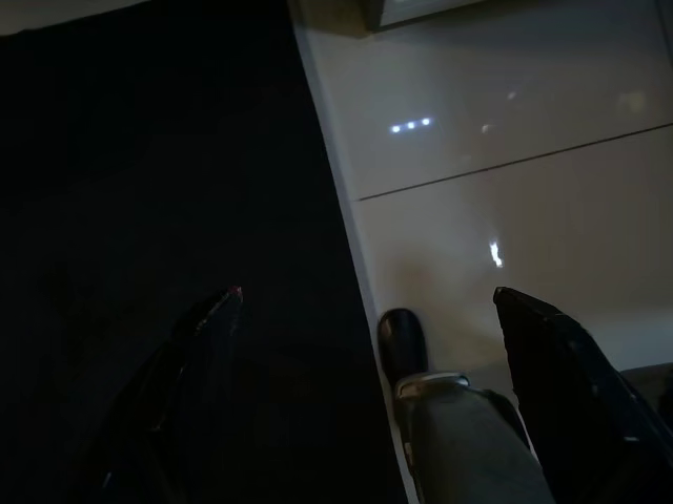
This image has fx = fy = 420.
The spot at (x=417, y=463) or the spot at (x=169, y=485), which one's closer? The spot at (x=169, y=485)
Find the distance between the spot at (x=420, y=380) and the camera. Report lengths in inches. 15.2 in
From this vantage point, how far off is the spot at (x=186, y=376) in inches? 3.0 in
I'm trying to figure out how much farther back the spot at (x=222, y=363) is than the spot at (x=582, y=361). Any idea in inches? 0.8 in
How far is the spot at (x=582, y=361) from the spot at (x=169, y=485) in inches? 2.9 in
How much distance separates the camera from the spot at (x=410, y=439) in inches? 11.3 in
Q: distance between the spot at (x=222, y=363) and the spot at (x=420, y=380) in inches? 12.6 in
